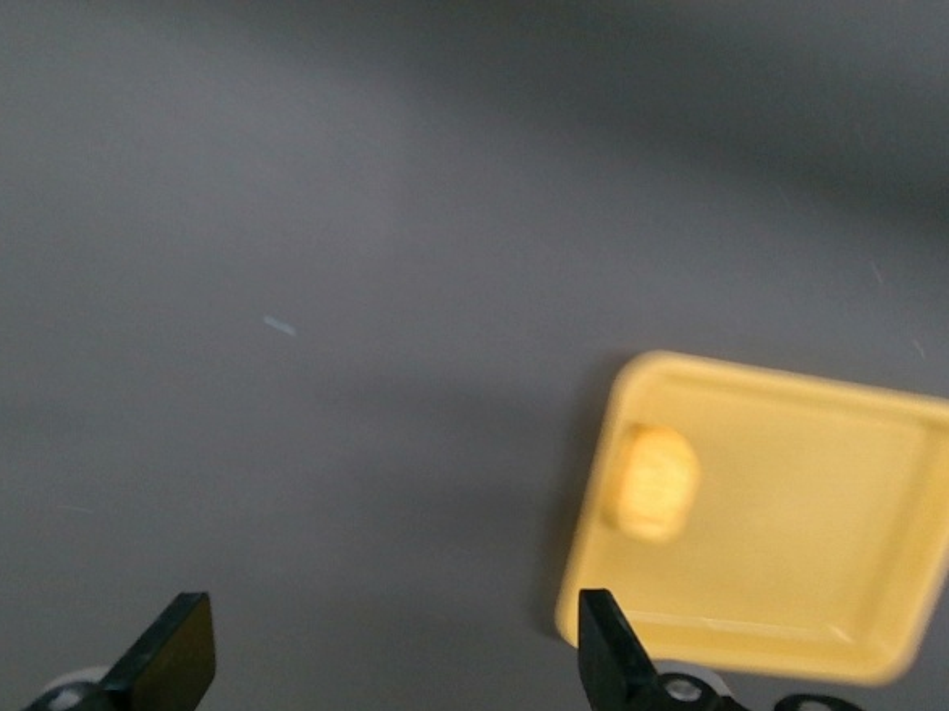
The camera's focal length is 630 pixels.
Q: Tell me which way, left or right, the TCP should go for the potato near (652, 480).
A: right
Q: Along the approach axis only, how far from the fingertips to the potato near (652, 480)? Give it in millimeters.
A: approximately 321 mm
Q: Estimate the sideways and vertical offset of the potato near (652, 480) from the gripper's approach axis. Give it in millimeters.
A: 177 mm right / 33 mm down
